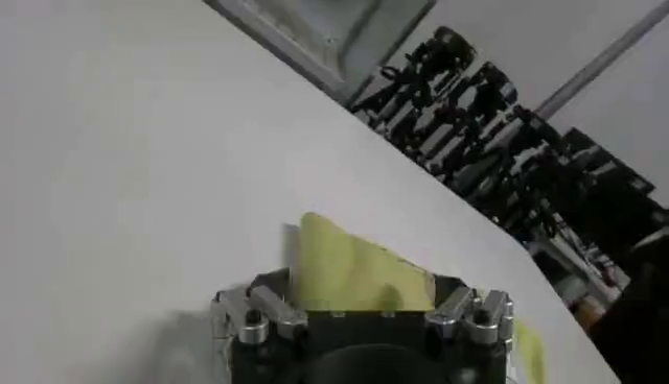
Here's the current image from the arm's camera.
> Does the spot at <603, 115> lie farther from the camera than the spot at <460, 47>?
Yes
> How far are the spot at <618, 17> and the spot at <603, 115> from each other?
0.48m
> i need the depth for the spot at <619, 135>
1.85m
> How far back from the lens is the spot at <587, 43>?
1.64m
> Tell me the distance between the spot at <649, 79> and the spot at <500, 24>.
0.88m
> In this photo, does the spot at <649, 79> lie less than 0.76m from the point the shot was taken from?
No
> What's the camera depth reading for the spot at <500, 24>?
1.55m
